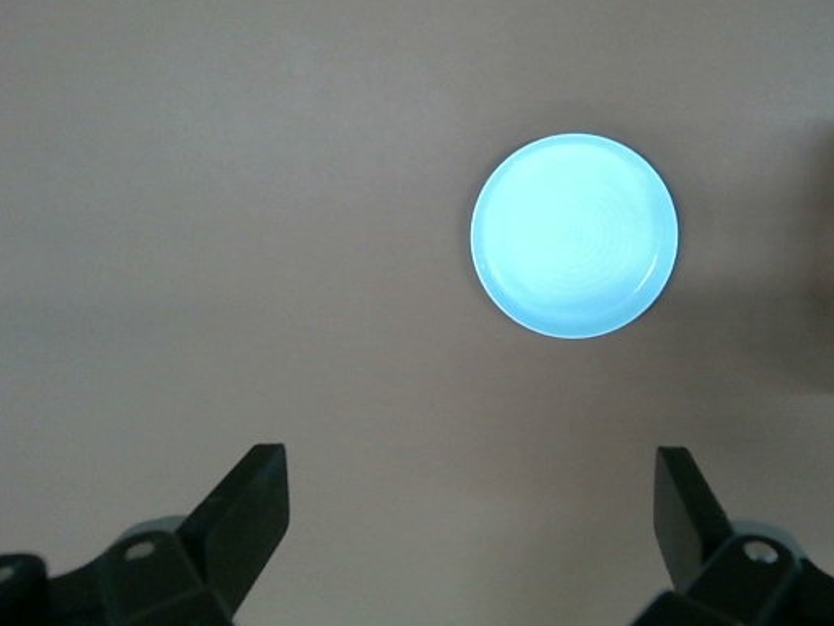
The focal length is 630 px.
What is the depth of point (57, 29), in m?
0.576
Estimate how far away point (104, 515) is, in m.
0.644
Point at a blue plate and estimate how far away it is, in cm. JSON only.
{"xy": [575, 218], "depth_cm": 57.3}
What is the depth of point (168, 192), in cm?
59.3
